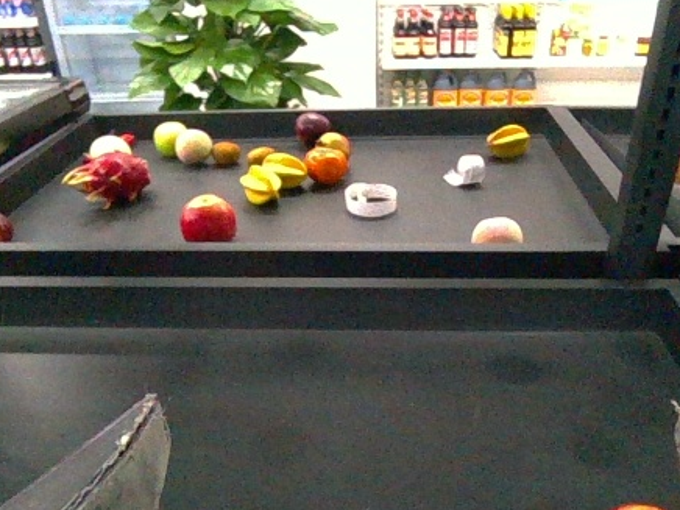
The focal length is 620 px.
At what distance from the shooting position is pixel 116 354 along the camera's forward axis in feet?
2.67

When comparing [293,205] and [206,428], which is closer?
[206,428]

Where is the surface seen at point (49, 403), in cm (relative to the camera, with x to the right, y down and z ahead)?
(-34.4, 17.6, 73.7)

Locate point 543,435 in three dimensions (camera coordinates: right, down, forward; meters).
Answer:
(0.221, 0.197, 0.661)

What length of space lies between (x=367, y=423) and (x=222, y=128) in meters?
1.09

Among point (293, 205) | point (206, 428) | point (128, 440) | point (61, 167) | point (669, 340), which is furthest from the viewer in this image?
point (61, 167)

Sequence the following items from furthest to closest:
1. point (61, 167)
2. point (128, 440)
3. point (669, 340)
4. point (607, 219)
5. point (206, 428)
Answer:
point (61, 167) > point (607, 219) > point (669, 340) > point (206, 428) > point (128, 440)

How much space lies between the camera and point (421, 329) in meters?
0.83

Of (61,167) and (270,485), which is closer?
(270,485)

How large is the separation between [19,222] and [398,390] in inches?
33.01

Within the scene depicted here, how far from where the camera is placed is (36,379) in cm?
77.5

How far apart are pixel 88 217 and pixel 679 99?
1.00 metres

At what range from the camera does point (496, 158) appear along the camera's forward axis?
54.41 inches

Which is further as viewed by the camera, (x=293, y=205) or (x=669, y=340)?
(x=293, y=205)

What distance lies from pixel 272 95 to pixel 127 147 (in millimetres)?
894

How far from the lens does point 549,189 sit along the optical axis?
122.7cm

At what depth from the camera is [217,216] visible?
1.05 m

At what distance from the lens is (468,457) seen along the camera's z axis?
0.64 metres

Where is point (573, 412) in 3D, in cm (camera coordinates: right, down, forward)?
(26.4, 17.9, 69.0)

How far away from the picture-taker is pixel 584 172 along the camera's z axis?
120.7 centimetres

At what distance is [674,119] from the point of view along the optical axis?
719mm

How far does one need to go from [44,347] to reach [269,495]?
1.346 feet

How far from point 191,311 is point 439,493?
419mm
